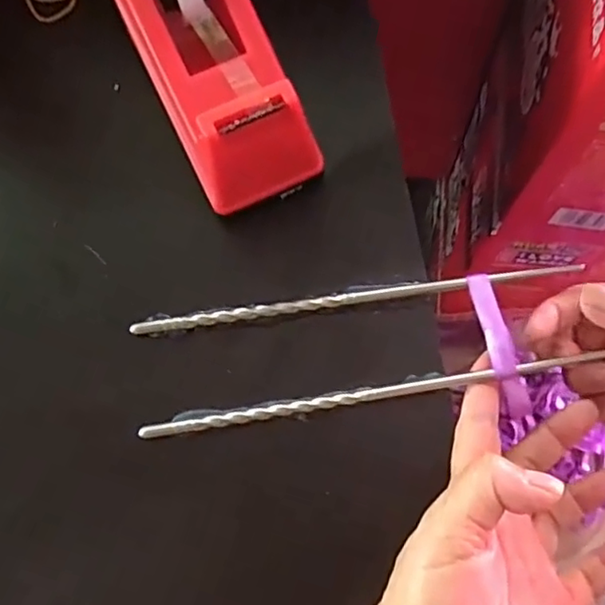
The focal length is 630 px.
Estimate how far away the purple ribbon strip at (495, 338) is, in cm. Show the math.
Endpoints: (478, 274), (522, 418)
Actual size ≈ 7.2 cm
Size in pixels = √((522 - 478)² + (418 - 274)²) = 151 px
Depth = focal length × actual size / size in pixels = 630 × 7.2 / 151 = 30.0 cm
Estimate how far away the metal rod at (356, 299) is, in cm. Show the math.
Endpoints: (129, 331), (579, 265)
Actual size ≈ 22.4 cm
Size in pixels = √((579 - 129)² + (331 - 265)²) = 455 px
Depth = focal length × actual size / size in pixels = 630 × 22.4 / 455 = 31.0 cm
